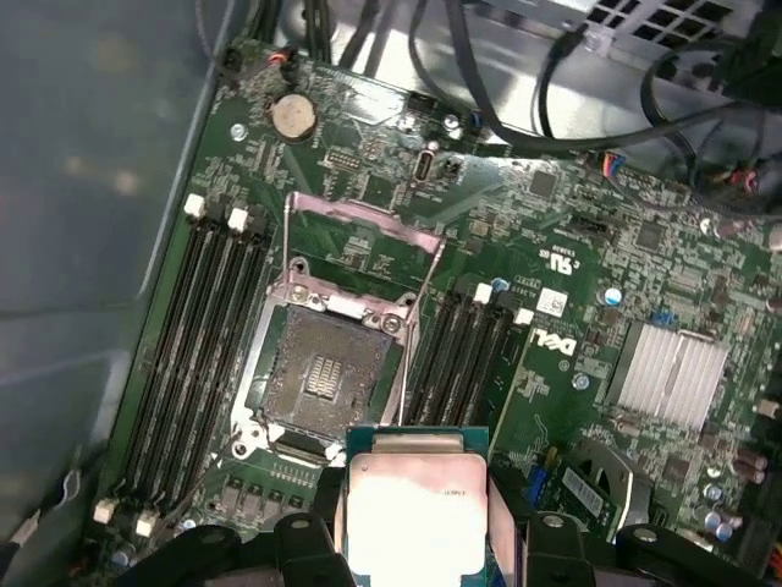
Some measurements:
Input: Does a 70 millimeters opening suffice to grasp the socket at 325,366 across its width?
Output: Yes
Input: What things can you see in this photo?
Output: A green circuit board with an open processor socket, memory slots, a finned heatsink, a coin cell battery, cables, and a black gripper holding a processor.
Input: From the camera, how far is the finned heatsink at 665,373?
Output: 229 millimeters
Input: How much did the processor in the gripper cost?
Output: I can't tell its price from a photo.
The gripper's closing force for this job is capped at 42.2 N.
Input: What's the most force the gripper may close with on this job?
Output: 42.2 N
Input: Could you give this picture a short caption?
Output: Robot gripper bringing a chip to its socket
